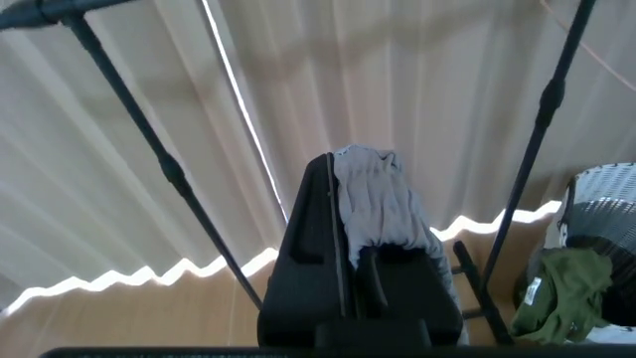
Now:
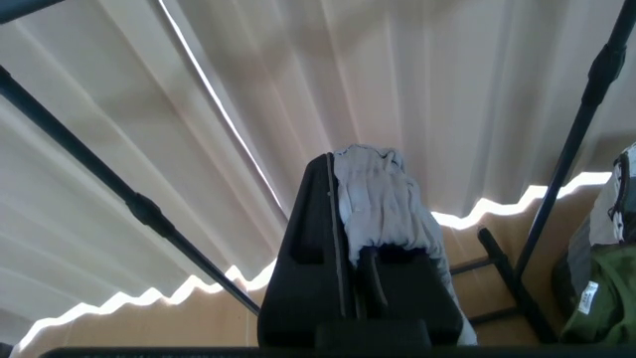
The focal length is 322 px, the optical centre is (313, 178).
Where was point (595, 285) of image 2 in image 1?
[539, 280]
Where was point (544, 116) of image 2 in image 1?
[516, 142]
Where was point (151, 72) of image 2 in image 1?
[185, 61]
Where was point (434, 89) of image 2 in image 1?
[424, 106]
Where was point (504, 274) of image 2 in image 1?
[472, 283]
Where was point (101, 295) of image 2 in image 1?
[94, 271]
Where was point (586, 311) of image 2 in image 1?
[530, 303]
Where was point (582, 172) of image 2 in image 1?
[551, 200]
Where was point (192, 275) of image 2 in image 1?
[184, 258]
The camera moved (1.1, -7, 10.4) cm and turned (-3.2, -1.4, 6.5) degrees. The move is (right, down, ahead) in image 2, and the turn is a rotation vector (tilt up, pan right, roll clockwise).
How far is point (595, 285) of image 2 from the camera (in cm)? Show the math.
Match in image 1: (539, 280)
Lens distortion: too large to triangulate
Depth by eye ≈ 56.6 cm
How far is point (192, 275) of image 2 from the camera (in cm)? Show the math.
Match in image 1: (184, 258)
Lens distortion: small
Corrected for the turn = (184, 258) rotated by (3.2, 1.4, -6.5) degrees = (203, 252)
Disparity in y = 252 − 275 = -23 px
Pixels from centre = 252 − 178 = 74 px
Depth = (focal length × move down − pixels from centre × move ahead) ÷ disparity = (322 × (-7) − 74 × 10.4) ÷ (-23) = (-2254 − 769.6) ÷ (-23) = -3023.6 ÷ (-23) = 131.5 cm
